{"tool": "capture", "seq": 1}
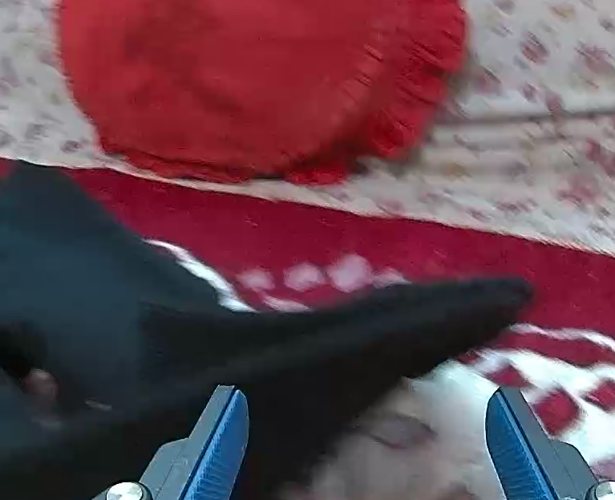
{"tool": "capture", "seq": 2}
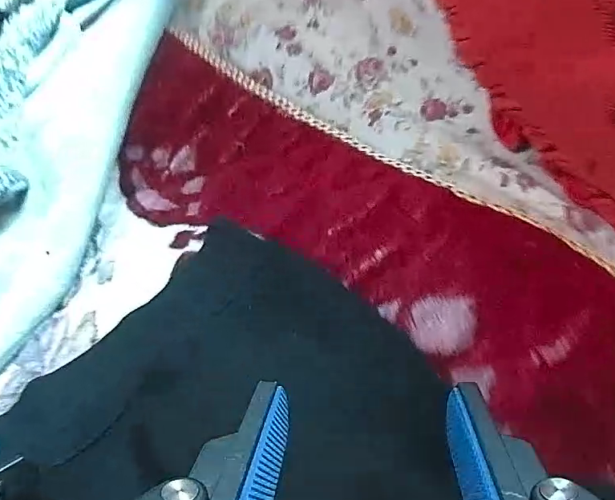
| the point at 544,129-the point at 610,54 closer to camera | the point at 610,54 |
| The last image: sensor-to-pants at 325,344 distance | 19.2 cm |
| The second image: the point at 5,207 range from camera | 35.6 cm |
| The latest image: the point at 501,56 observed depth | 23.2 cm |
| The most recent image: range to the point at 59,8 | 38.1 cm |
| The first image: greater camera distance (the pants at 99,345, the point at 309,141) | the point at 309,141 |
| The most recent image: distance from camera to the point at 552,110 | 22.7 cm |
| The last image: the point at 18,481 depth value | 17.4 cm |
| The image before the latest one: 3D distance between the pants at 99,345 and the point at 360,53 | 29.6 cm |
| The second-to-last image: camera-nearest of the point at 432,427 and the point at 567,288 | the point at 432,427 |
